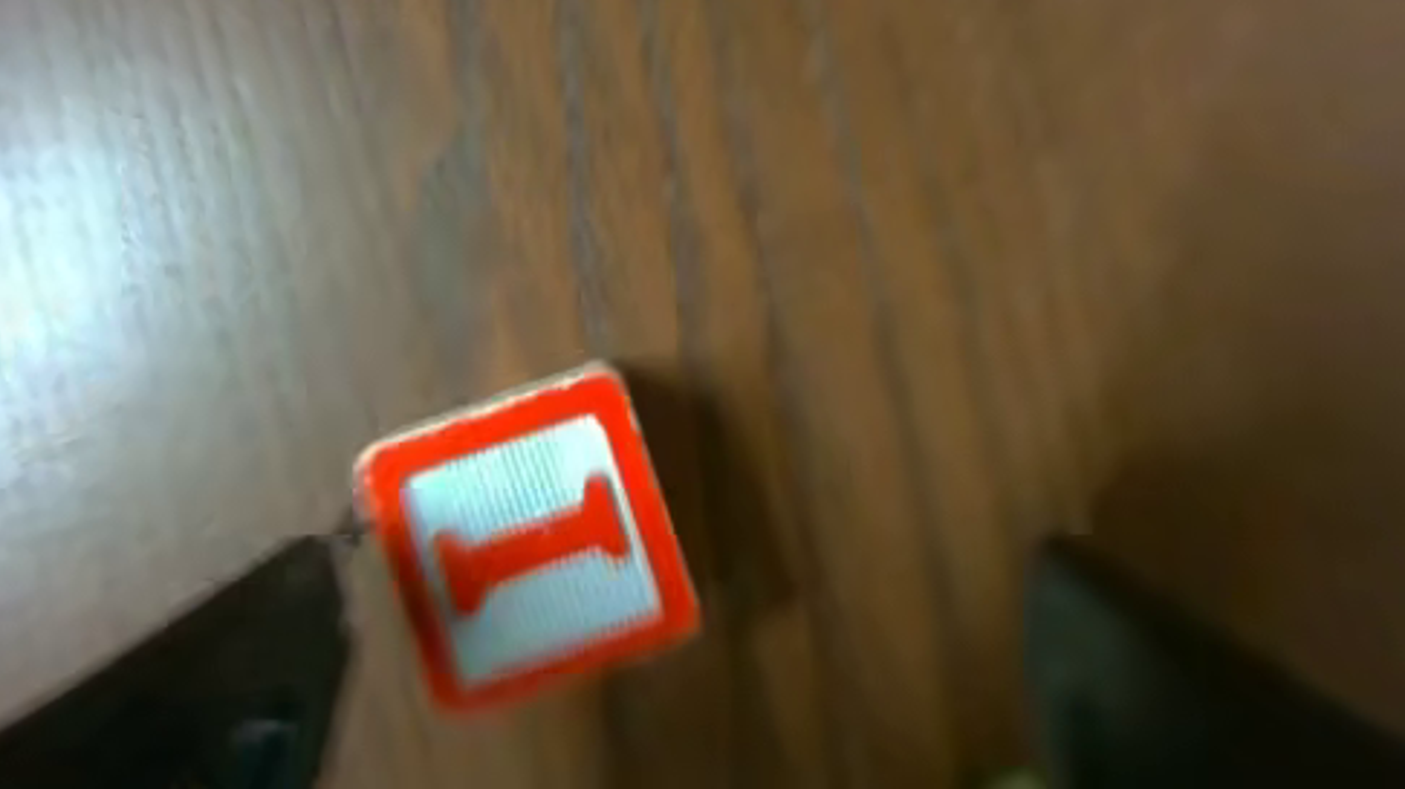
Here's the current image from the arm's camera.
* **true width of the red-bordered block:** 1.1 in.
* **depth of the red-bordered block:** 3.8 in.
